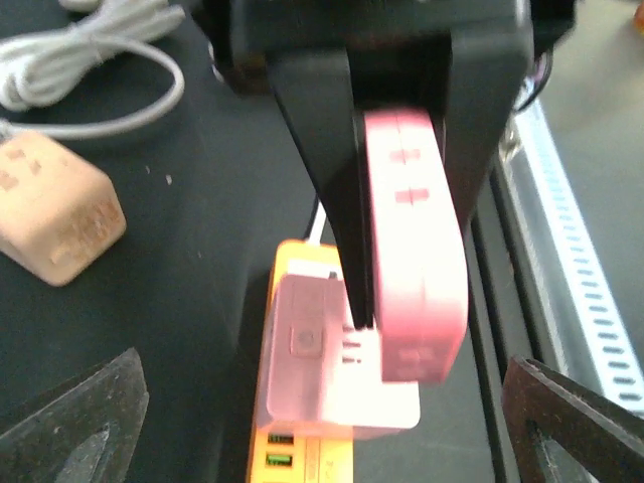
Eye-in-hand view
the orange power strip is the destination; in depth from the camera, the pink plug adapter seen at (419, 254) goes farther
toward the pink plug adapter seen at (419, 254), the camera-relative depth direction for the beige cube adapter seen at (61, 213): closer
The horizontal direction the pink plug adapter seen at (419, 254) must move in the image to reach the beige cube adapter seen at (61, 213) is left.
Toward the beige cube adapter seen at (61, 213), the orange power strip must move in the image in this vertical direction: up.
